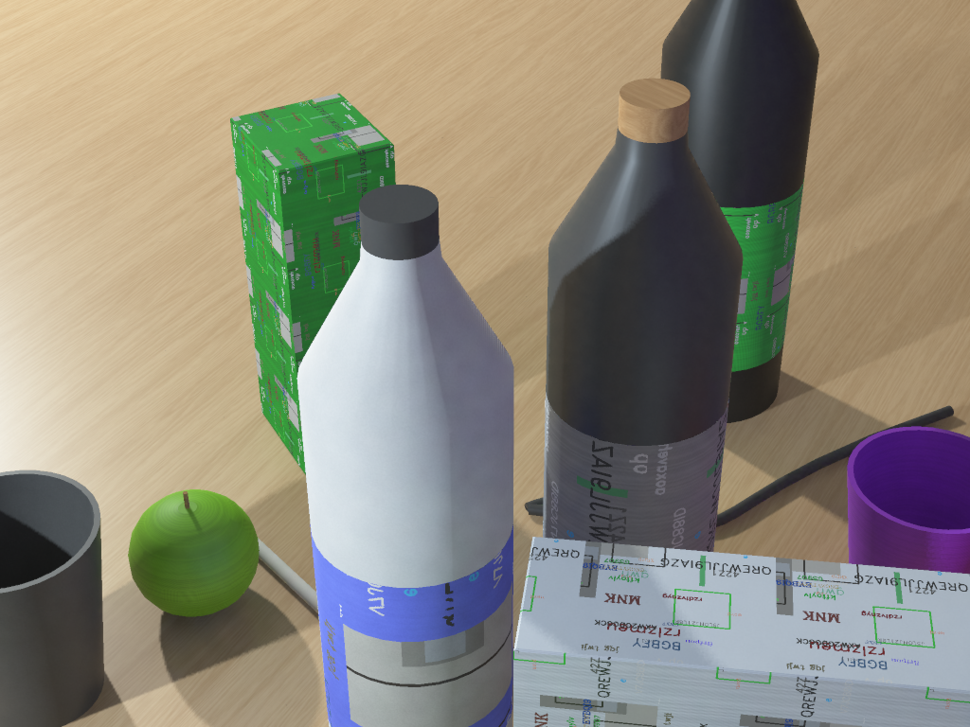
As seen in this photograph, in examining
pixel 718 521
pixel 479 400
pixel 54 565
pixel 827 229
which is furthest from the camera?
pixel 827 229

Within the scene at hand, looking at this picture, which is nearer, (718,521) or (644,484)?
(644,484)

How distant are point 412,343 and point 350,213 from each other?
0.283 meters

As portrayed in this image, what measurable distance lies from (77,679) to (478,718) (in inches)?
8.30

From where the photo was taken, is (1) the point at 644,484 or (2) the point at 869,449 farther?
(2) the point at 869,449

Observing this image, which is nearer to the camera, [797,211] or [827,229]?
[797,211]

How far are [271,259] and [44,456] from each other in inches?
8.08

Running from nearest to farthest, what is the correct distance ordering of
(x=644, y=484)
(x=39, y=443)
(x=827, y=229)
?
(x=644, y=484) → (x=39, y=443) → (x=827, y=229)

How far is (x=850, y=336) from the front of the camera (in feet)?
3.539

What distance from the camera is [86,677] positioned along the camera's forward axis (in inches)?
31.25

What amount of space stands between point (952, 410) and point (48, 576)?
56.6 cm

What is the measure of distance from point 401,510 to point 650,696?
13.7cm

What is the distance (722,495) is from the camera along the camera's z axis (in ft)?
3.095

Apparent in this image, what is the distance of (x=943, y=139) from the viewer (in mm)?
1313

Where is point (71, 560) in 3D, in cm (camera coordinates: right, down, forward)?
(-19.2, 9.2, 74.1)

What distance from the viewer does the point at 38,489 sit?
31.41 inches

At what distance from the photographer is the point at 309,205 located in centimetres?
86.0

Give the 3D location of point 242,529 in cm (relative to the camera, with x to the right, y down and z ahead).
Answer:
(-12.8, 8.8, 84.3)

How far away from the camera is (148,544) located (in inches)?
32.69

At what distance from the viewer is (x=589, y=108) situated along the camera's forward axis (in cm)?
136.4

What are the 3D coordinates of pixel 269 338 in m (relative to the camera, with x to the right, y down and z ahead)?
(-0.128, -0.015, 0.947)

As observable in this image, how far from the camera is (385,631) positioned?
672 millimetres

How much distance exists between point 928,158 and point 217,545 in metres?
0.723
